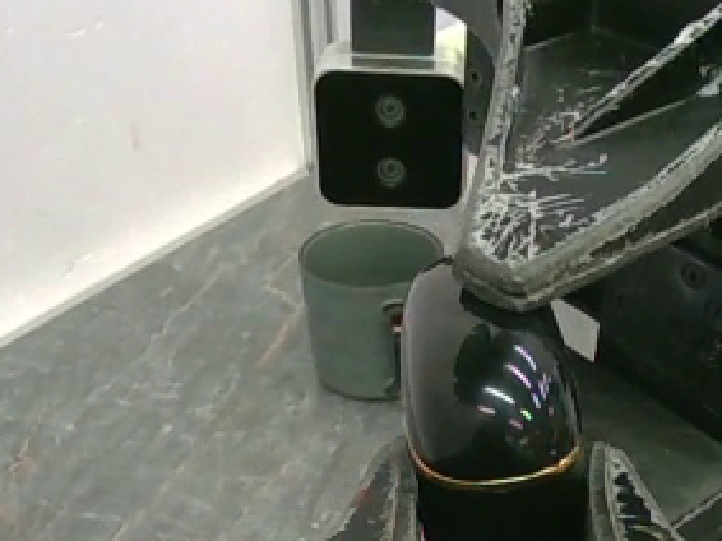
| the surface at (325, 271) farther than the surface at (526, 287) by (millimeters) | 518 |
| closer to viewer the surface at (207, 185) vs the surface at (131, 289) | surface at (131, 289) |
| sensor-to-surface at (626, 440) distance (millimeters) | 205 |
| camera-to-surface at (577, 93) distance (millimeters) | 171 |
| dist the surface at (207, 185) to the surface at (526, 287) (millimeters) | 799 |
